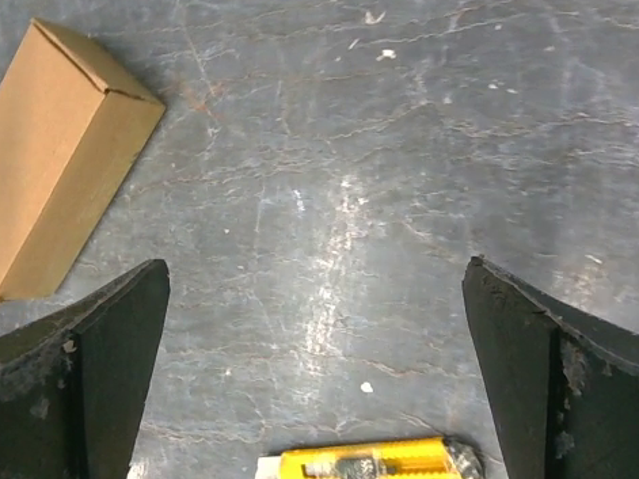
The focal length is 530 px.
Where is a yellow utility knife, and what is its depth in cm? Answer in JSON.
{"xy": [447, 464], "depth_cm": 30.0}
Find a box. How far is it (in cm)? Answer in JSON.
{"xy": [69, 120], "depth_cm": 33.7}
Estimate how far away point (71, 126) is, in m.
0.337
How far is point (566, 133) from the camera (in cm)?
28.2
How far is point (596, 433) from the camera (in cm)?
8.0
